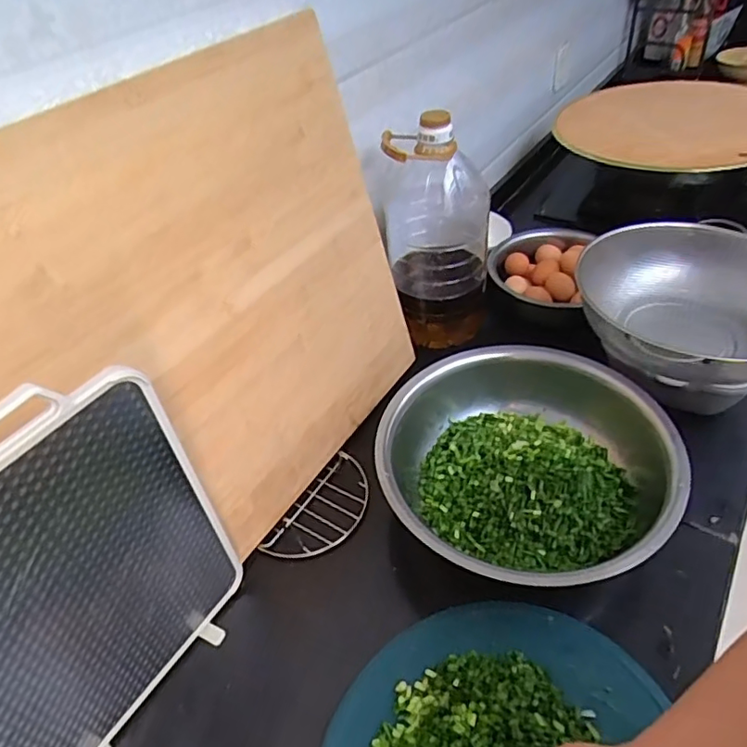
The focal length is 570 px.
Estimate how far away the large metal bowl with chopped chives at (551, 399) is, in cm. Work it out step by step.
Edge pixels: (375, 465), (691, 467)
Actual size: about 39.0 cm
Size in the image = sqrt((691 - 375)^2 + (467 - 465)^2) = 316 px
Distance from the camera = focal length * actual size / size in the image = 570 * 39.0 / 316 = 70.3 cm
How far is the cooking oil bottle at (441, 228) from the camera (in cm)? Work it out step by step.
Edge pixels: (434, 109), (440, 349)
Actual size: about 37.6 cm
Size in the image = sqrt((440 - 434)^2 + (349 - 109)^2) = 240 px
Distance from the camera = focal length * actual size / size in the image = 570 * 37.6 / 240 = 89.3 cm
